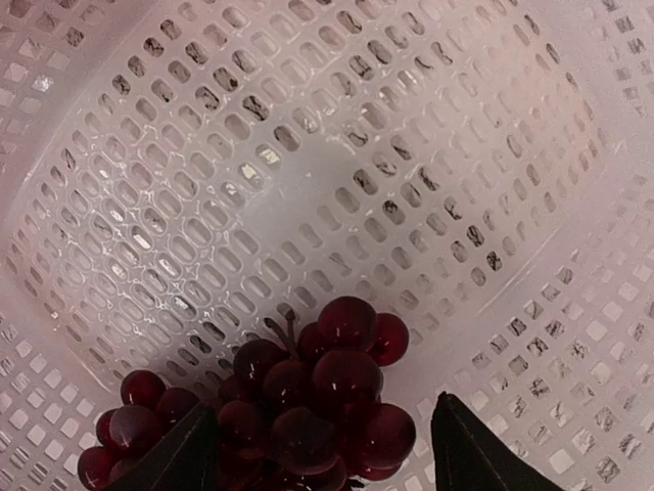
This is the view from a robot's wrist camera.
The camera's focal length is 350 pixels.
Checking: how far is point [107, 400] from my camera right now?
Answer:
0.141 m
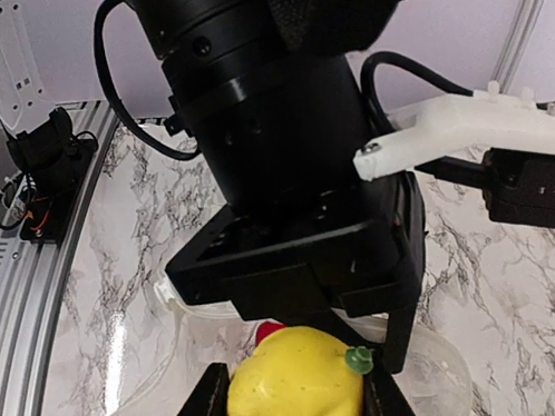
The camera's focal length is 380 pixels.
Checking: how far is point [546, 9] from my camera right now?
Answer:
0.489 m
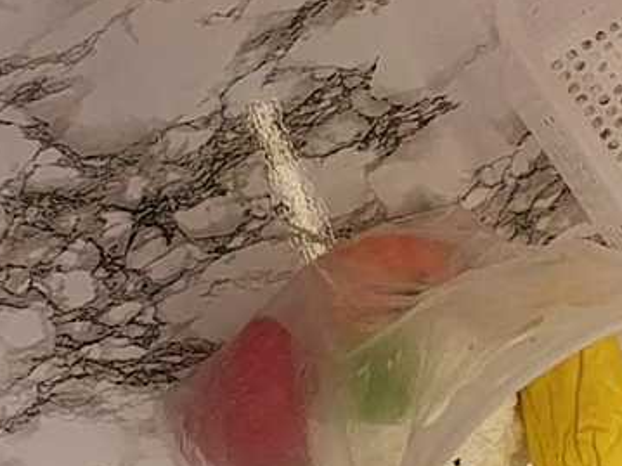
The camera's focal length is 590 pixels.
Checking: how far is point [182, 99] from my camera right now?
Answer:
0.341 m
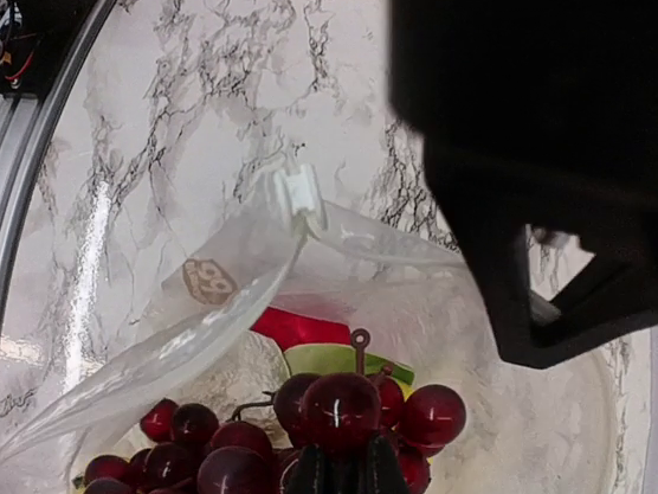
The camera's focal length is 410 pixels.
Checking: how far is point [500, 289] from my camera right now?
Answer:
0.072 m
